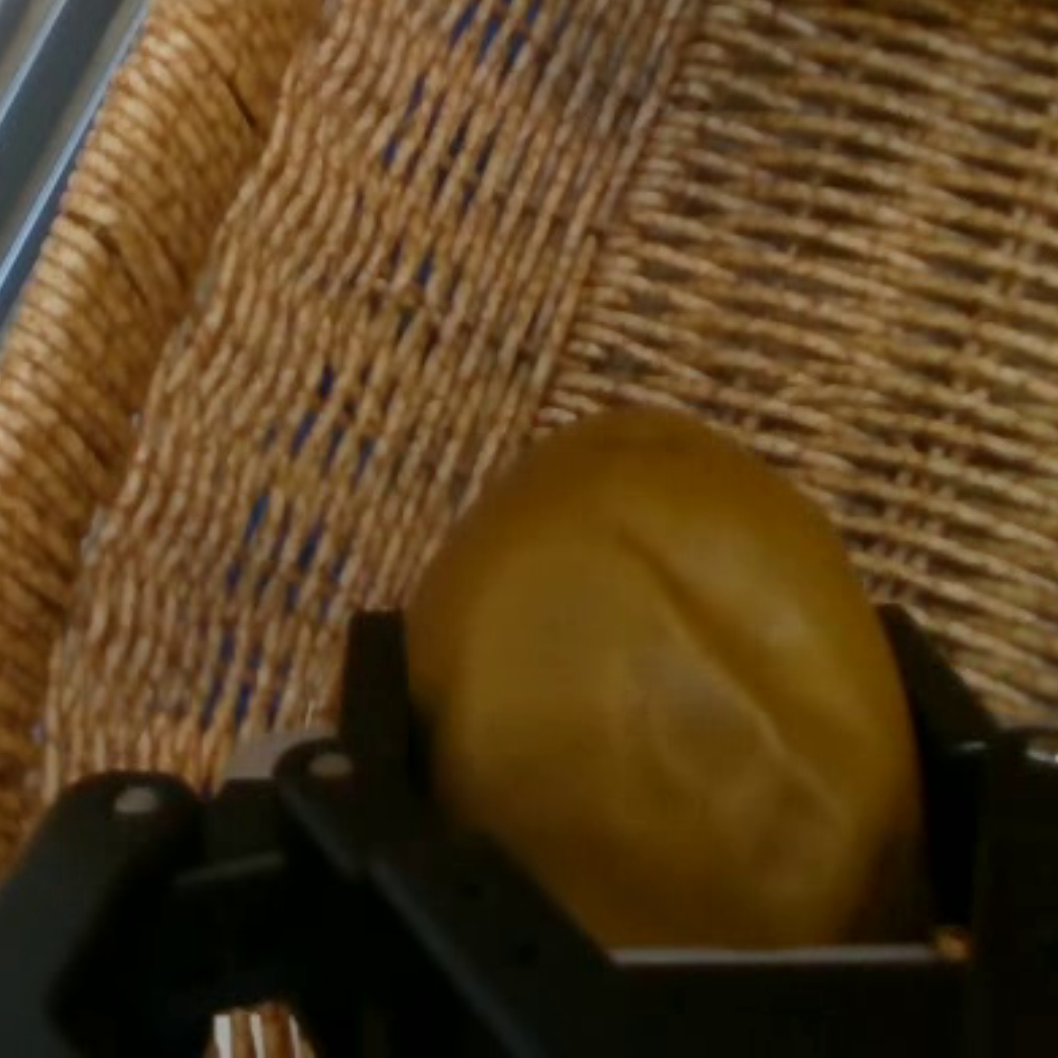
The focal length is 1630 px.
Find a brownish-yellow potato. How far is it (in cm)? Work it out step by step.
Position in the image: (661, 699)
Edge pixels: (421, 712), (891, 658)
Size in the image = sqrt((891 - 421)**2 + (712 - 658)**2) = 473 px
True size ~ 4.4 cm
Distance = focal length * true size / size in the image = 1630 * 4.4 / 473 = 15.2 cm
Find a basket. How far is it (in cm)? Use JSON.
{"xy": [558, 90], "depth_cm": 23.9}
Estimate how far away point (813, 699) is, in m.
0.145
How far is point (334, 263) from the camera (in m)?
0.222
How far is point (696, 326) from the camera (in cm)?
23.3
